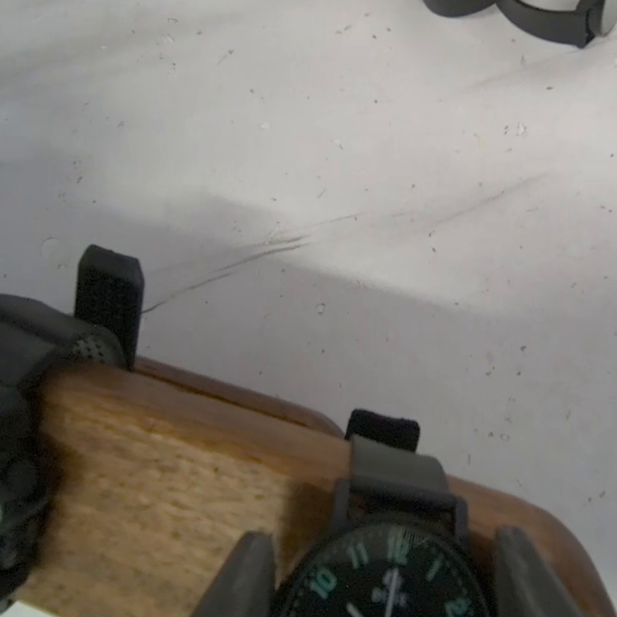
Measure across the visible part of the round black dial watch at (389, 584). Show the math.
Physical size ≈ 3.3 cm
Opposite edges: (284, 584), (484, 584)
Size in pixels = 484 − 284 = 200 px
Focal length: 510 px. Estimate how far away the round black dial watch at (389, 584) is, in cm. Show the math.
Distance = focal length × physical size ÷ size in pixels = 510 × 3.3 ÷ 200 = 8.4 cm
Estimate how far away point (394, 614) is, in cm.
8.5
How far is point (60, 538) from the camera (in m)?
0.111
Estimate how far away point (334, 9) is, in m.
0.245
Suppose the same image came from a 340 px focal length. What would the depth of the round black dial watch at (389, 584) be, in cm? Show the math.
Distance = focal length × physical size ÷ size in pixels = 340 × 3.3 ÷ 200 = 5.6 cm
